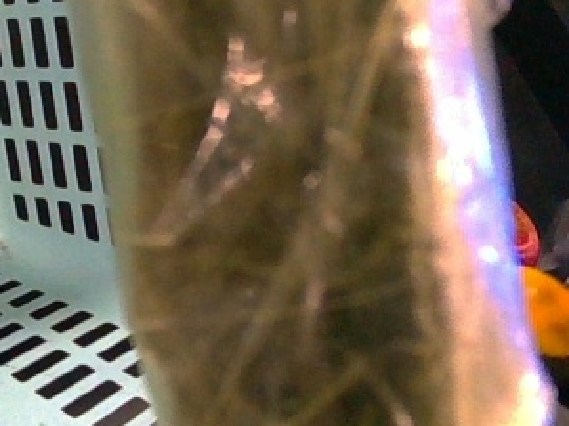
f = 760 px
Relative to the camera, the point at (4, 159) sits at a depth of 0.344 meters.
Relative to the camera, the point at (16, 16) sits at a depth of 0.309 meters.
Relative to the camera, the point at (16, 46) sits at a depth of 0.316 meters.
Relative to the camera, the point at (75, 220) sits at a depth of 0.329 meters.
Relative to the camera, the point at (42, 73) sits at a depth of 0.313 meters.
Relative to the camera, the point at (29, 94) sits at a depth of 0.321 meters.
